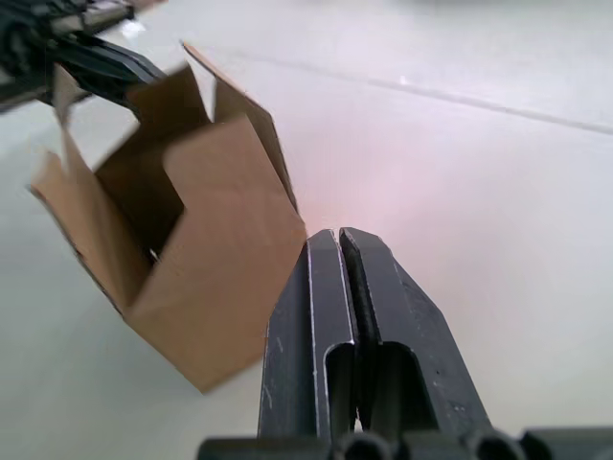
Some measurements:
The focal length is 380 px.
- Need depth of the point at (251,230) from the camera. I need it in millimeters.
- 128 mm or so.
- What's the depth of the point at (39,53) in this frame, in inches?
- The depth is 8.1 in.
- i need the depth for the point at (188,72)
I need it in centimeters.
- I'd say 16.9 cm.
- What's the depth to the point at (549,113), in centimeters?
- I'd estimate 23.3 cm.
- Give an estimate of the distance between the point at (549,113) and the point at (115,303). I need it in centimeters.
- It's about 26.0 cm.
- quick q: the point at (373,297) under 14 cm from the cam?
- Yes
